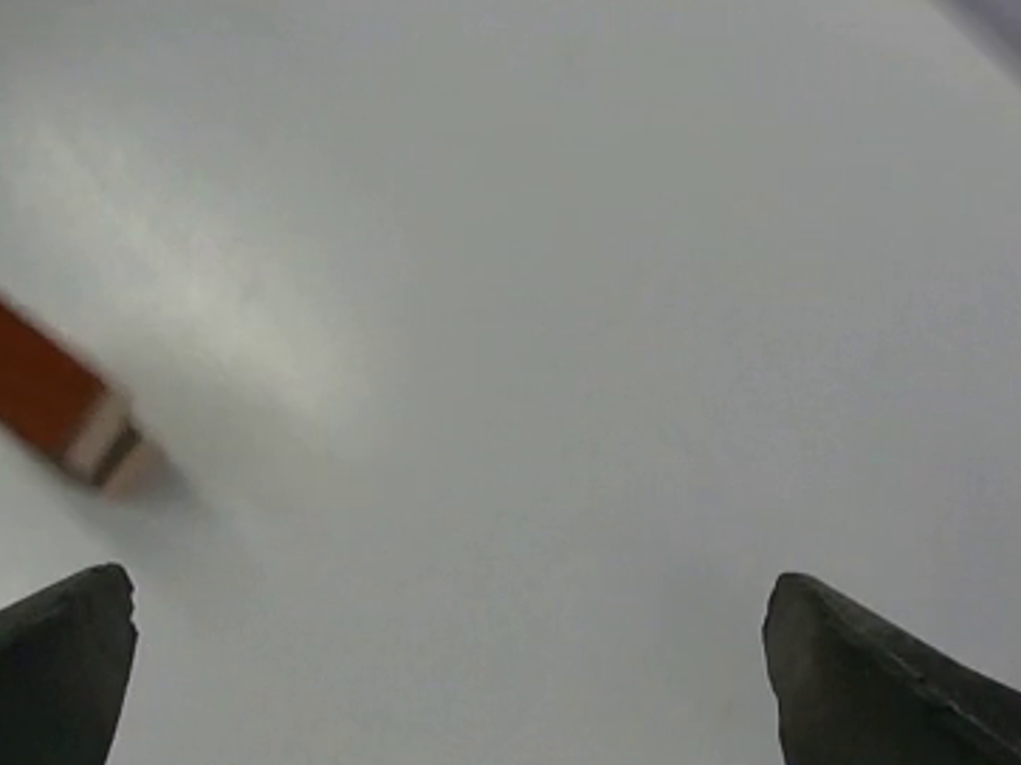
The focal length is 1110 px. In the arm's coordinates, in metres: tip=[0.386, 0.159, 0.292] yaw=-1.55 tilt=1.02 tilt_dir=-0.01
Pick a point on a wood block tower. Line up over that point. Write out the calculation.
Wood block tower: at (23, 379)
Spot straight below the gripper: (439, 608)
Gap right in the image ≈ -0.125 m
Gap up in the image ≈ 0.066 m
Image right, in the arm's axes = (cos(yaw), sin(yaw)) = (cos(-1.55), sin(-1.55)) = (0.021, -1.000)
Image up, in the arm's axes = (-sin(yaw), cos(yaw)) = (1.000, 0.021)
Move = gap right × image right + gap up × image up = -0.125 × (0.021, -1.000) + 0.066 × (1.000, 0.021) = (0.063, 0.126) m
Goal = tip + move = (0.386, 0.159) + (0.063, 0.126) = (0.449, 0.285) m
Length of the move = √(0.063² + 0.126²) = 0.141 m
Lined up before moving (within 0.02 m)? 0.141 ≥ 0.02, so no
